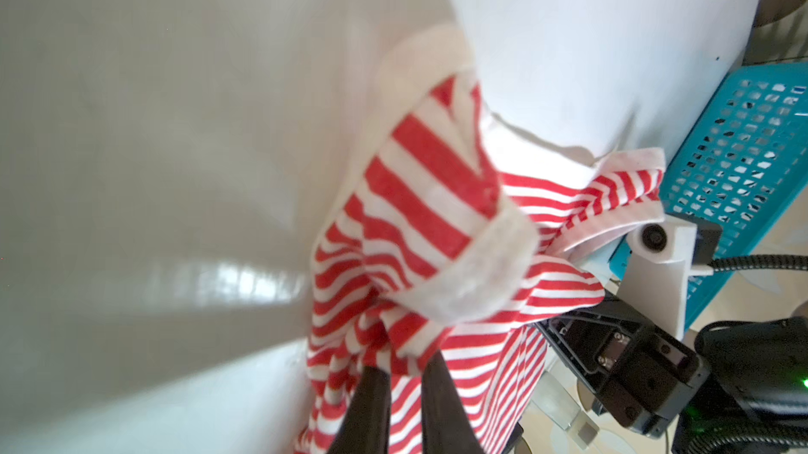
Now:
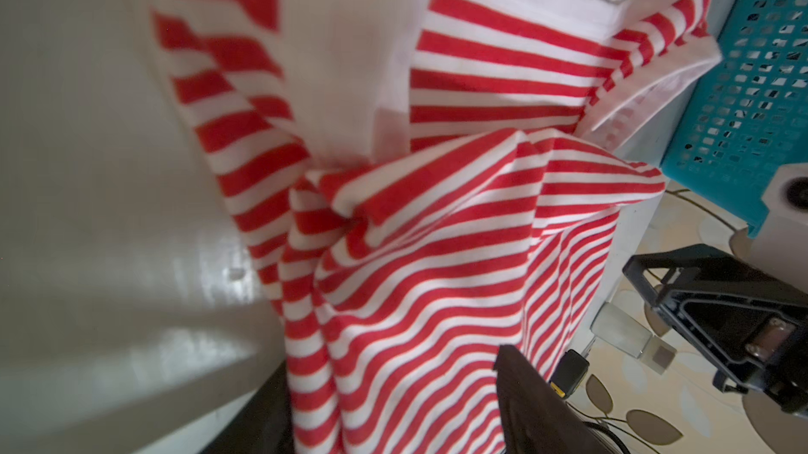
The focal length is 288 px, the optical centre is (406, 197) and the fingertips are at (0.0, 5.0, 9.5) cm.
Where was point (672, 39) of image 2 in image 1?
[633, 197]
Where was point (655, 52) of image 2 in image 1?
[620, 203]
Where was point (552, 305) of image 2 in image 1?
[509, 387]
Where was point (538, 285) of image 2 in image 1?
[503, 370]
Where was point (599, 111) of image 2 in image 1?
[572, 236]
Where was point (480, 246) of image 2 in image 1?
[471, 348]
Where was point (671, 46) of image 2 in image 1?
[632, 201]
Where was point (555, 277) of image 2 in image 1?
[515, 362]
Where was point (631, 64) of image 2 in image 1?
[601, 207]
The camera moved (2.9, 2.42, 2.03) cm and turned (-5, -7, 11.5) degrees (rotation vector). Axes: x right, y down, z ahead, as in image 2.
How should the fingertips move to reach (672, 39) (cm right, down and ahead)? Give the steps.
In image 1: (633, 197)
Lens distortion: small, but non-square pixels can throw off triangulation
Depth by eye ≈ 13.2 cm
Right of the camera ≈ 12.3 cm
Down from the camera ≈ -6.8 cm
Offset = (right, down, depth) − fingertips = (12.3, -6.8, 13.2) − (0.0, 5.0, 9.5) = (12.3, -11.8, 3.7) cm
Is that point where the fingertips would close? no
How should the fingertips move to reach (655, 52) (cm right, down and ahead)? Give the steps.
In image 1: (620, 203)
Lens distortion: small, but non-square pixels can throw off triangulation
Depth by eye ≈ 13.5 cm
Right of the camera ≈ 11.8 cm
Down from the camera ≈ -6.4 cm
Offset = (right, down, depth) − fingertips = (11.8, -6.4, 13.5) − (0.0, 5.0, 9.5) = (11.8, -11.4, 4.0) cm
Is that point where the fingertips would close? no
